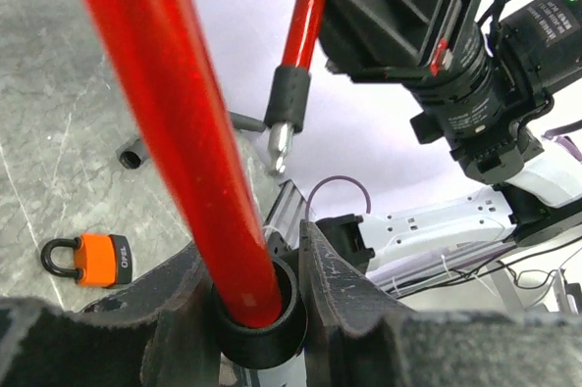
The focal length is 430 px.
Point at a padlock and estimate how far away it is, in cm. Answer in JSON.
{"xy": [102, 253], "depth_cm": 35.2}
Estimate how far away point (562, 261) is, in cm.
79.0
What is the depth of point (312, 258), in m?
0.102
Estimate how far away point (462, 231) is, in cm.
52.4
